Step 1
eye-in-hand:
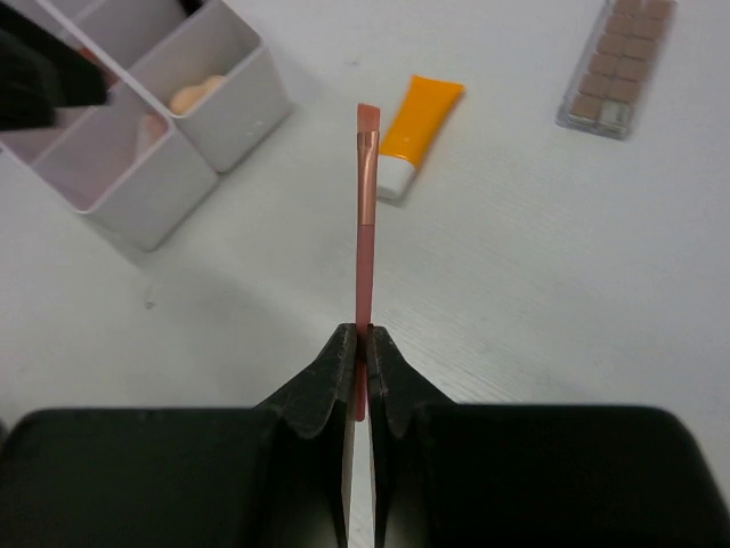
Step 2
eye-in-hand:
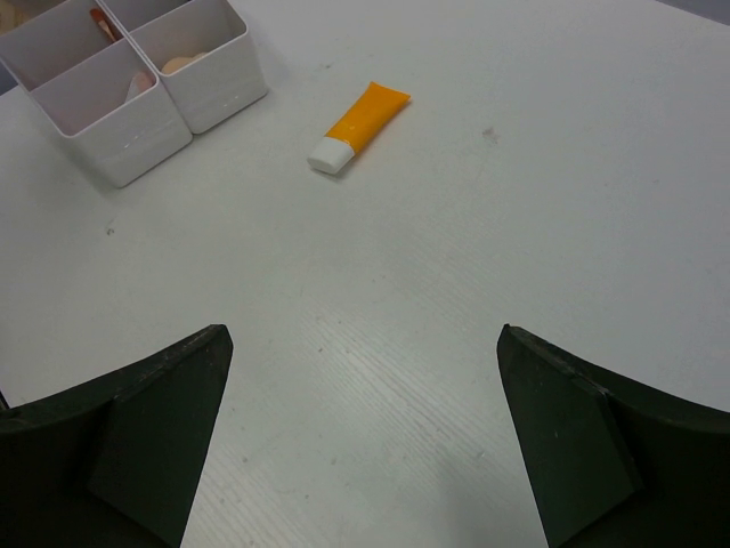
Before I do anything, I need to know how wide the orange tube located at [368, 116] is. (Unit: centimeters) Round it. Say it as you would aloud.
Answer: four centimetres
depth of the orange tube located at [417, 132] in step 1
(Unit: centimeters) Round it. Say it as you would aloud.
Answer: thirty-four centimetres
